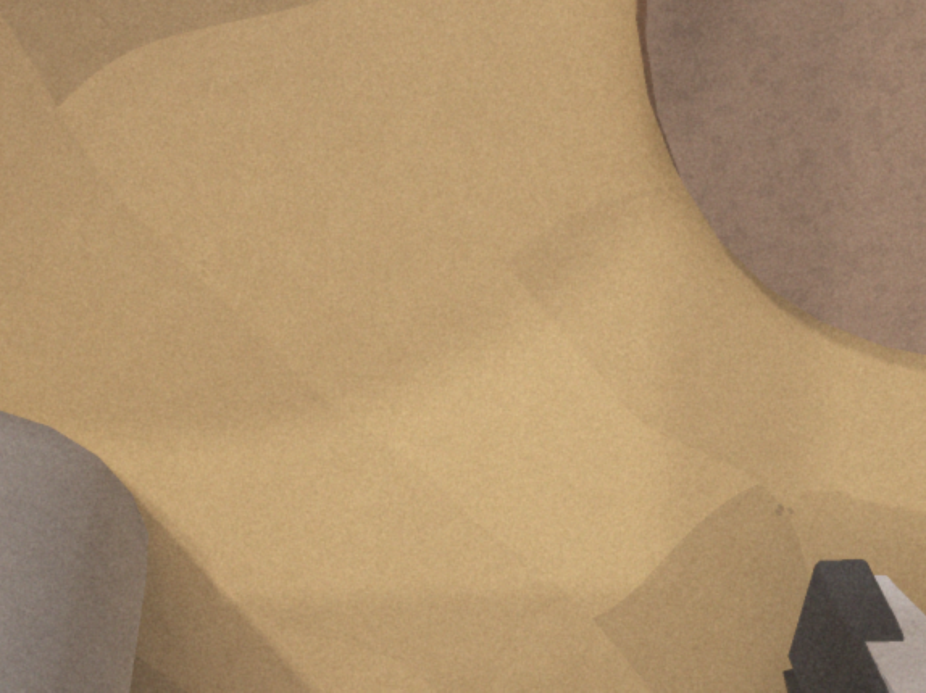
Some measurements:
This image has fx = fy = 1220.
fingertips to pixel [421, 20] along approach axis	0.6 in
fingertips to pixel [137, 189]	2.1 in
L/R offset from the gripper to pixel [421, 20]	right 0.3 in
